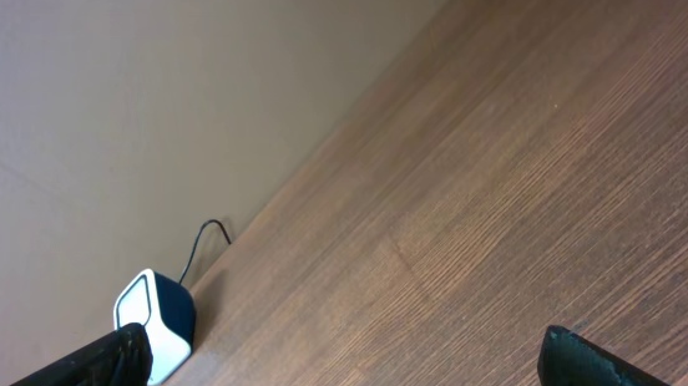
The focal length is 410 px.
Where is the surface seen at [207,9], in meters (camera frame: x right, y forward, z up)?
(-0.178, 0.525, 0.239)

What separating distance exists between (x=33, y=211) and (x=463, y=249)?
58.0 centimetres

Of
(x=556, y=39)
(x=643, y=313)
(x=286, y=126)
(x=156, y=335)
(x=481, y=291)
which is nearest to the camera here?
(x=643, y=313)

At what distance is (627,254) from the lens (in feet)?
0.687

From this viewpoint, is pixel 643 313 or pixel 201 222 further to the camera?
pixel 201 222

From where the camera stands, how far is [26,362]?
24.62 inches

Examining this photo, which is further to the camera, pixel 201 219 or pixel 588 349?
pixel 201 219

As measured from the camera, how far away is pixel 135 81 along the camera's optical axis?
1.747ft

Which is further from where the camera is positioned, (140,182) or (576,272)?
(140,182)

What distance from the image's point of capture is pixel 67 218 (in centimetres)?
57.0

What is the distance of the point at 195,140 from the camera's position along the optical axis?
0.577 m

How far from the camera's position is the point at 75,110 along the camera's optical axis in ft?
1.727

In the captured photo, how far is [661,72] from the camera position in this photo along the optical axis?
0.261 metres

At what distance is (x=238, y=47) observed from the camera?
550mm

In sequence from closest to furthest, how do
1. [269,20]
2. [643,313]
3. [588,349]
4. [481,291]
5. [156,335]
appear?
[588,349]
[643,313]
[481,291]
[156,335]
[269,20]

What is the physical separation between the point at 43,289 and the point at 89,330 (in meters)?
0.095

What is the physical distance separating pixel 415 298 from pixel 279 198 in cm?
34.5

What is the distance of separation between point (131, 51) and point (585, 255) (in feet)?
1.804

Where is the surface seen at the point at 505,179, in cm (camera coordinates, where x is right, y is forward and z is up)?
(12.1, 30.3, 1.0)

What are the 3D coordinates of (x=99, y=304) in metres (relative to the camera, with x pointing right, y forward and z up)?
(-0.381, 0.625, -0.174)

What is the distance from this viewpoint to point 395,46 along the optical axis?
0.603 meters

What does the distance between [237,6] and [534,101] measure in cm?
39.7

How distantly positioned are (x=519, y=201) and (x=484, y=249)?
4.2 cm
